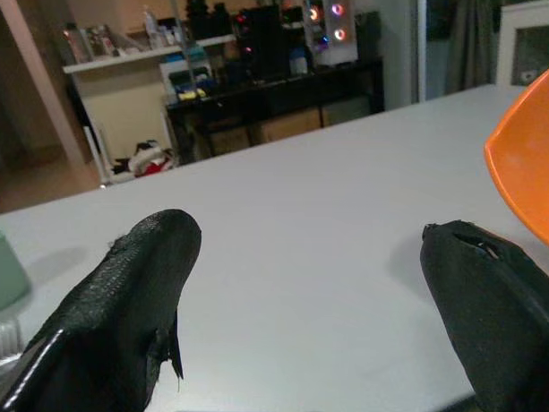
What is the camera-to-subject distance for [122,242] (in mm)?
73

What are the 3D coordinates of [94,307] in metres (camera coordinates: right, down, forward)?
(-0.030, 0.017, 0.061)

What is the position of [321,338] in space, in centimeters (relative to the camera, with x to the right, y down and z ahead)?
(3.7, 10.4, 28.8)

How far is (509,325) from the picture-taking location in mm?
67

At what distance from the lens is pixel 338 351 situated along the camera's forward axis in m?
0.274

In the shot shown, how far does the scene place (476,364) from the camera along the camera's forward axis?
7.5 centimetres

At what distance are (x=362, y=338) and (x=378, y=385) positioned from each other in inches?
1.67

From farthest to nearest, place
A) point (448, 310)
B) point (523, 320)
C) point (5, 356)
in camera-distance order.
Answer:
point (5, 356) → point (448, 310) → point (523, 320)

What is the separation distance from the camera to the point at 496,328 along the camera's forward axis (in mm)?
70

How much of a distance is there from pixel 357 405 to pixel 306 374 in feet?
0.136

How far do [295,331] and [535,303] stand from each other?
25.3 centimetres

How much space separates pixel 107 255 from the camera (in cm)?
7.2

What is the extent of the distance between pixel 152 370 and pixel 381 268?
1.012ft

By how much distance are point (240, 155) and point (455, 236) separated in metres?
0.787

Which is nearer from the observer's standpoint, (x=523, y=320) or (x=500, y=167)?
(x=523, y=320)

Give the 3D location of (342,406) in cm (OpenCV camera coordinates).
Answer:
(4.4, 12.9, 23.4)

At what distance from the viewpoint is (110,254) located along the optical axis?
0.235 ft

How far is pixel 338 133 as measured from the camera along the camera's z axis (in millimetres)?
872

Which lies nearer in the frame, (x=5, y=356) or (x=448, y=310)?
(x=448, y=310)

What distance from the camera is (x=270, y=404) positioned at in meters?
0.244

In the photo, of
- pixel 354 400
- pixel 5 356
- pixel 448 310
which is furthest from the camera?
pixel 5 356

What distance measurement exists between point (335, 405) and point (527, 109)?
244 mm
